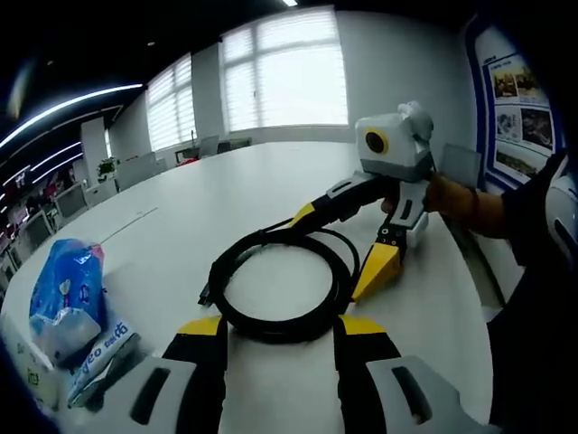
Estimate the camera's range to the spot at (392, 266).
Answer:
The image puts the spot at (392, 266) at a depth of 12.7 centimeters.
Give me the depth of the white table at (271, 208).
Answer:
The camera depth at the white table at (271, 208) is 31.3 centimeters.
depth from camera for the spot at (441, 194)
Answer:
Looking through the camera, the spot at (441, 194) is about 16.4 centimeters away.
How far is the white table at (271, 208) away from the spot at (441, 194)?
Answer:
A straight line from the white table at (271, 208) to the spot at (441, 194) would be 25.2 centimeters long.
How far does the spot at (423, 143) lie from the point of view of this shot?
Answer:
As far as I can tell, the spot at (423, 143) is 14.0 centimeters from the camera.
